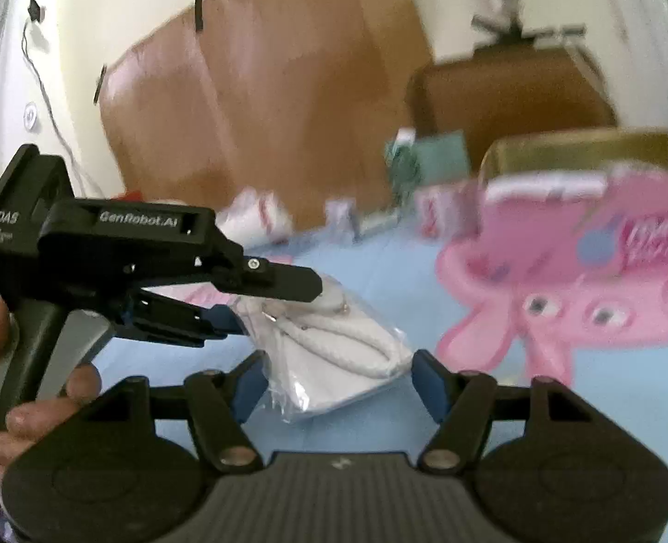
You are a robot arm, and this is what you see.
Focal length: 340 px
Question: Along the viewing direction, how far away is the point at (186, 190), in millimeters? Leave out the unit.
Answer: 683

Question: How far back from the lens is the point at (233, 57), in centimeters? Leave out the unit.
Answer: 53.5

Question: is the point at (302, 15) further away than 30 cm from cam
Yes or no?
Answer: yes

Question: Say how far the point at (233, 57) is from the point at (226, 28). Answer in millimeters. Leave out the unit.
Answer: 68

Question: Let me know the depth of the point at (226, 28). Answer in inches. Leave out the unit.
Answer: 20.1

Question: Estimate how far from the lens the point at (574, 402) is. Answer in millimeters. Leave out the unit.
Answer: 65

